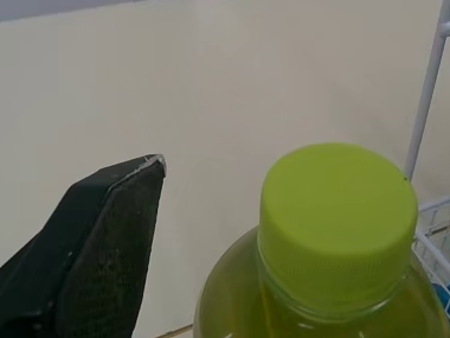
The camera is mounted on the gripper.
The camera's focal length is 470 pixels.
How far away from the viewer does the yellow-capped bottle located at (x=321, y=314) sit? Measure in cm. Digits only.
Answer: 8.1
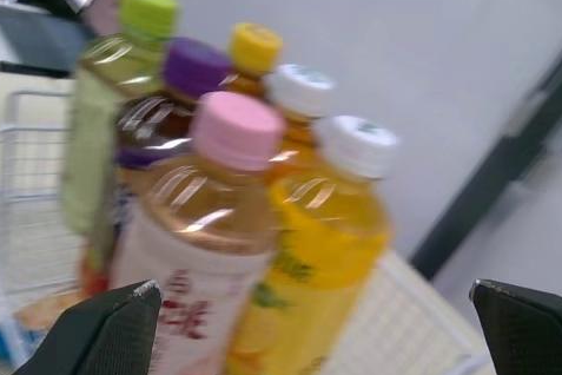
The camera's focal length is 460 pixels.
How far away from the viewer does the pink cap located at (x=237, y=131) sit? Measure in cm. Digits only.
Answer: 15.7
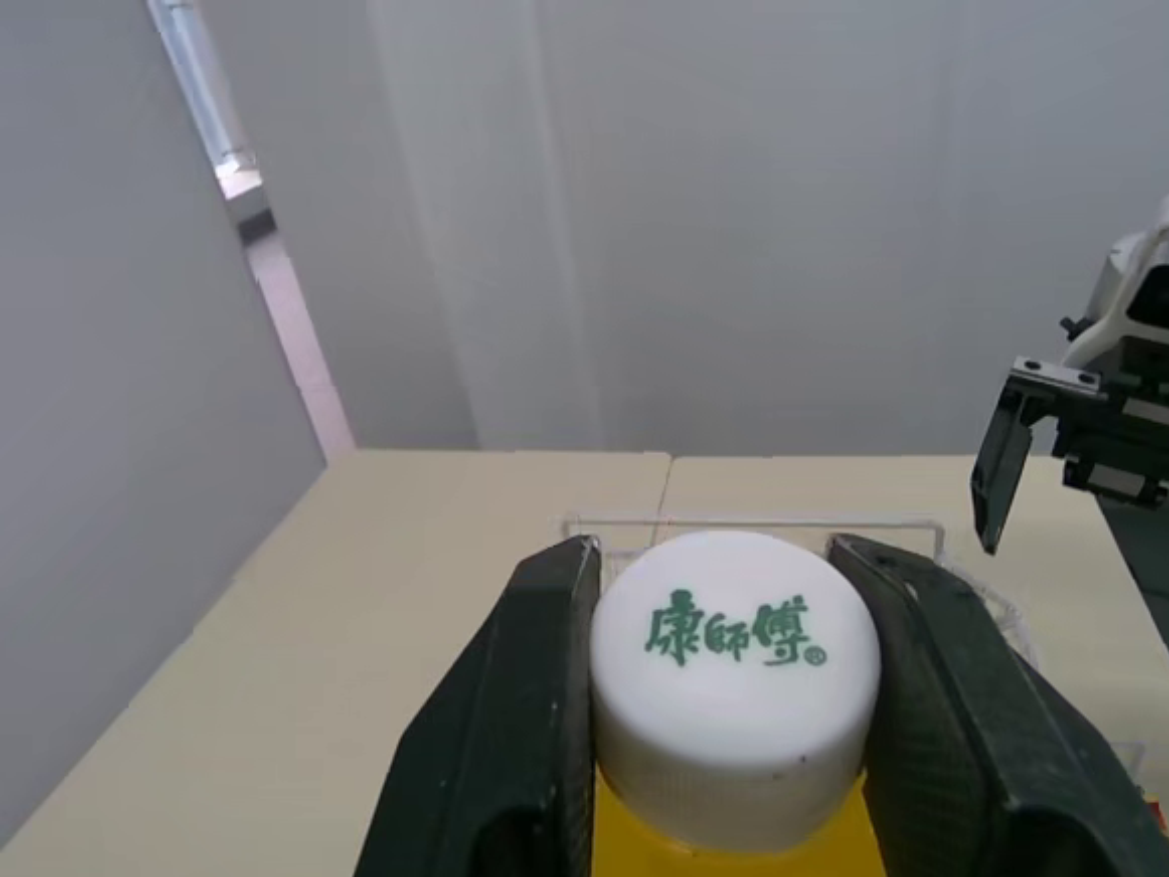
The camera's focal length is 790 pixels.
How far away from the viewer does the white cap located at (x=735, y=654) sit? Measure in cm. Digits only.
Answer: 7.8
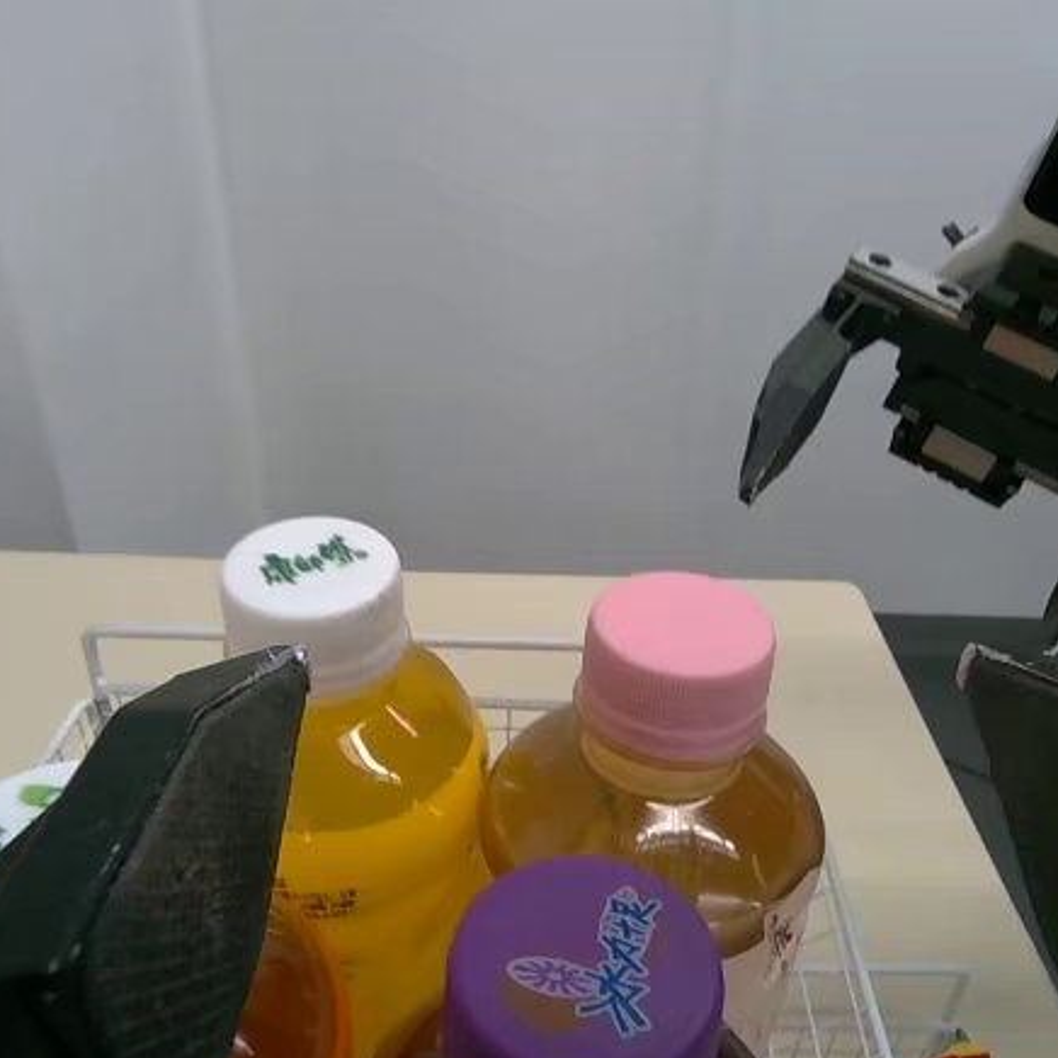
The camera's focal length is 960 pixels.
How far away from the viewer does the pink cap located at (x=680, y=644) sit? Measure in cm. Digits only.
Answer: 15.2
